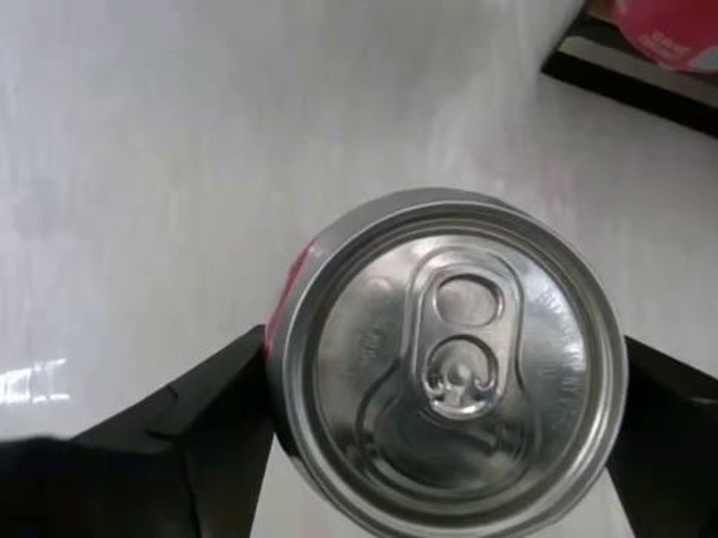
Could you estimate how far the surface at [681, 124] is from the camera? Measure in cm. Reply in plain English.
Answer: The camera is separated from the surface at [681, 124] by 18.2 centimetres.
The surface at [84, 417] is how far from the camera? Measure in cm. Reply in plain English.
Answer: The range from the camera to the surface at [84, 417] is 21.4 centimetres.
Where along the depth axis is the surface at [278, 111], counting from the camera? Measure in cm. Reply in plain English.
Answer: The surface at [278, 111] appears at a camera distance of 20.3 centimetres.
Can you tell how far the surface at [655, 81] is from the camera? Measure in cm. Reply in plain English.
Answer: Measured from the camera, the surface at [655, 81] is 17.3 centimetres away.
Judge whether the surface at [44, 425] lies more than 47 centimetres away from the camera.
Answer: Nope
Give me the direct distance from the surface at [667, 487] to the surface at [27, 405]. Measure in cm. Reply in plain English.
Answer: The distance of the surface at [667, 487] from the surface at [27, 405] is about 24.1 centimetres.
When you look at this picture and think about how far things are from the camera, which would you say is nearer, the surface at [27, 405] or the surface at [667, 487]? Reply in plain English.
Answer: Between the surface at [27, 405] and the surface at [667, 487], the lens is nearest to the surface at [667, 487].
